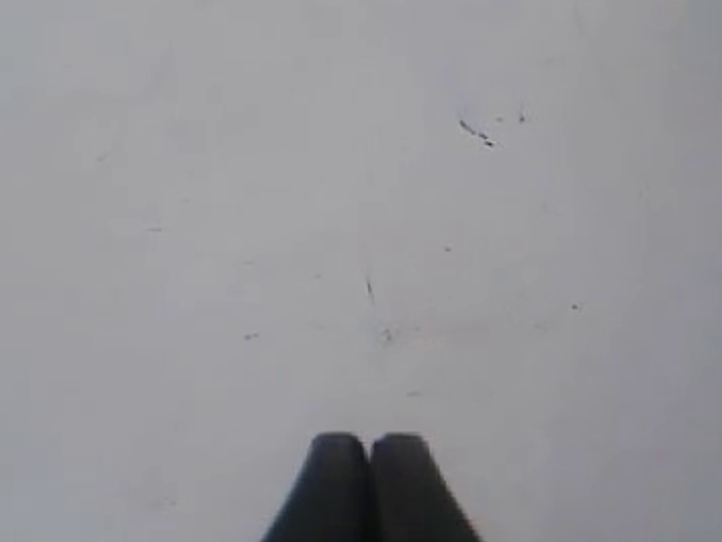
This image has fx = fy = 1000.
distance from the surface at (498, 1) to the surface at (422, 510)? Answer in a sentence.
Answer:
Going straight from the surface at (498, 1) to the surface at (422, 510) covers 28.0 cm.
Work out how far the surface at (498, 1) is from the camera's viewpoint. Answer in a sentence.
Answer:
The depth of the surface at (498, 1) is 34.8 cm.
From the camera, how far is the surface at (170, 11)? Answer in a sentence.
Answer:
From where the picture was taken, the surface at (170, 11) is about 33.6 cm away.
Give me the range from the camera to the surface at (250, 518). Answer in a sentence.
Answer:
Relative to the camera, the surface at (250, 518) sits at a depth of 22.3 cm.
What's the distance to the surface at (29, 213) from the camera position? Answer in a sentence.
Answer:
The range from the camera to the surface at (29, 213) is 27.5 cm.
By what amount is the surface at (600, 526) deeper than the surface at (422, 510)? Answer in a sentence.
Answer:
Depth-wise, the surface at (600, 526) exceeds the surface at (422, 510) by 12.9 cm.
